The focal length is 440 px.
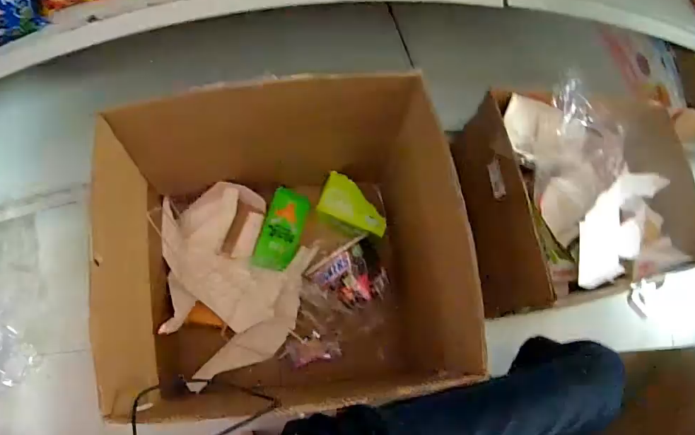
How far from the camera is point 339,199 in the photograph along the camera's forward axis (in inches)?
36.42

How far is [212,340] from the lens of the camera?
0.830 meters

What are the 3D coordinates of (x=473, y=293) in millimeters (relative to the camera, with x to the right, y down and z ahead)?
(168, 94, 552)

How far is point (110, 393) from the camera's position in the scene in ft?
1.526

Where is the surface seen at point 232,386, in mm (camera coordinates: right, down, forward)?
(-229, 342, 815)

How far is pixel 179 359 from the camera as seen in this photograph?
0.802 meters

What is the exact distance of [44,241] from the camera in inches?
36.47

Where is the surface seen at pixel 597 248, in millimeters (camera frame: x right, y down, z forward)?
(433, 34, 655)

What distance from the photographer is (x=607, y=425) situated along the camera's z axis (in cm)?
45.3

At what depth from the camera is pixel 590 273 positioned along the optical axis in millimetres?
645

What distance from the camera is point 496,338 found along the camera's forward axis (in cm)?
94.9

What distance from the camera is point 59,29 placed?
1.542 ft
